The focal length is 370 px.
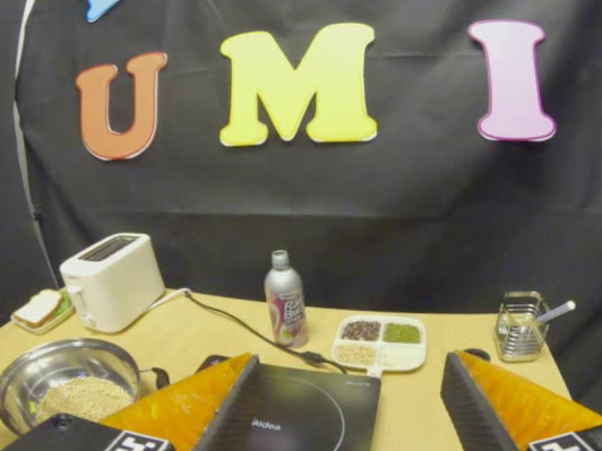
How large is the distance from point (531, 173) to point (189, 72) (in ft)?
2.64

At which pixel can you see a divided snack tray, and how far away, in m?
(380, 343), 0.603 m

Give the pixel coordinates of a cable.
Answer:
(234, 321)

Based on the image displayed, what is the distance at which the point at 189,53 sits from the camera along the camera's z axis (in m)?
0.76

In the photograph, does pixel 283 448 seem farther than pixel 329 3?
No

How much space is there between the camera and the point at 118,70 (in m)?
0.82

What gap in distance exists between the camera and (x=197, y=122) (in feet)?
2.61

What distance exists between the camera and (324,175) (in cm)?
75.3

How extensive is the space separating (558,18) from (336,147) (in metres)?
0.60

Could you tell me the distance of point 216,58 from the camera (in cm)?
74.9

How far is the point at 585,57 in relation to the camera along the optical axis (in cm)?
51.9

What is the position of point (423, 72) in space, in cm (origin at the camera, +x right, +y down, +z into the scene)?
(23.8, -35.0, 64.7)

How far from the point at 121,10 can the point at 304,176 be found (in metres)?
0.78

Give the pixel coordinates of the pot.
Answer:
(34, 371)

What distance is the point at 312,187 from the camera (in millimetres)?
766

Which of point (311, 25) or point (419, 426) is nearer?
point (419, 426)

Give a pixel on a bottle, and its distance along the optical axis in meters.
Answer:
(284, 313), 0.606 meters

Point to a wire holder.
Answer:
(521, 326)

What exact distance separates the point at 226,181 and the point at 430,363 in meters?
0.59

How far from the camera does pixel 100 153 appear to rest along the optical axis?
890 millimetres

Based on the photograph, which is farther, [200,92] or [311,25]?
[200,92]

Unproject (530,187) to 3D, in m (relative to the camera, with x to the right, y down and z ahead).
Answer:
(0.468, -0.090, 0.644)
